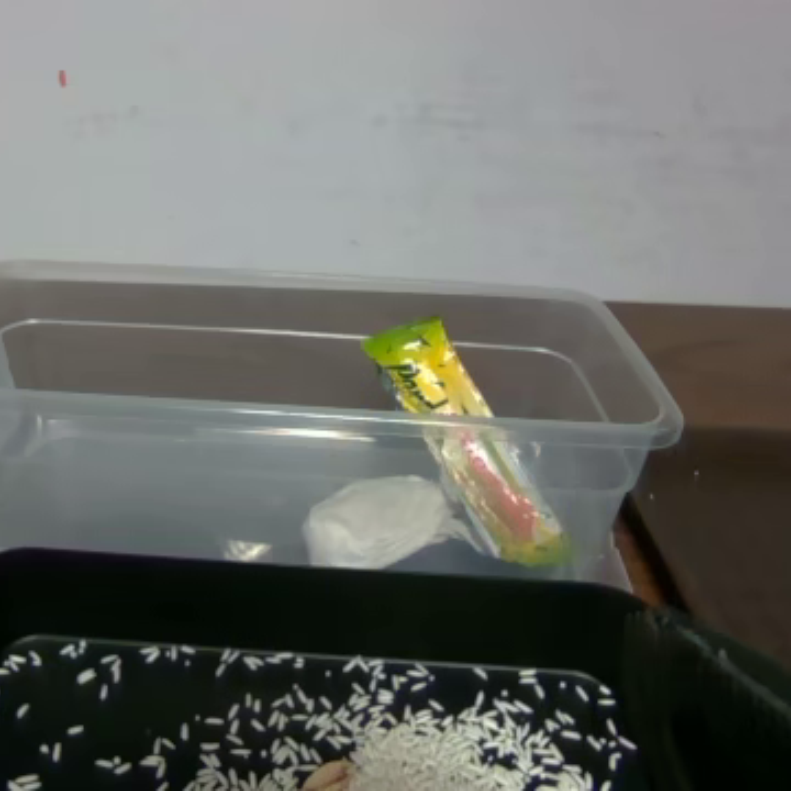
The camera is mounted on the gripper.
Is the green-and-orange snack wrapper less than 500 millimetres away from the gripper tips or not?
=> yep
